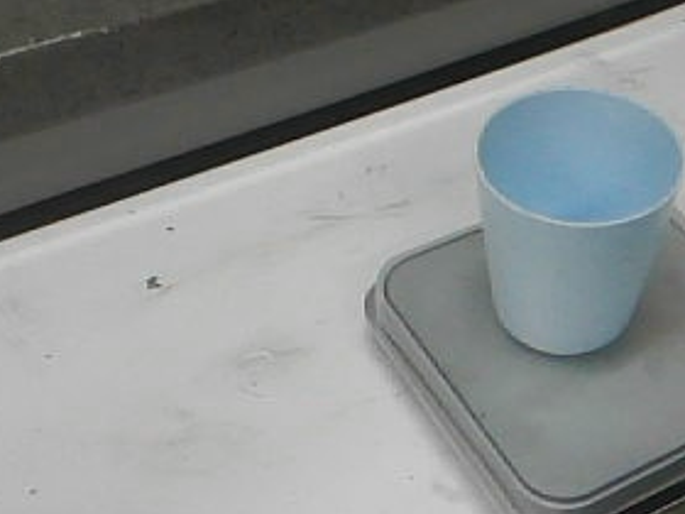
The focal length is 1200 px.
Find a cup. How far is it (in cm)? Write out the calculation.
Pixel: (576, 162)
Opposite edges: (579, 89), (579, 353)
Size in pixels = 353 - 89 = 264 px
Physical size: about 10.0 cm
Depth = focal length * physical size / size in pixels = 1200 * 10.0 / 264 = 45.5 cm
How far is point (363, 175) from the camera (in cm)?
59.6
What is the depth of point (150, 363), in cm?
51.2
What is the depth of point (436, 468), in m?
0.48
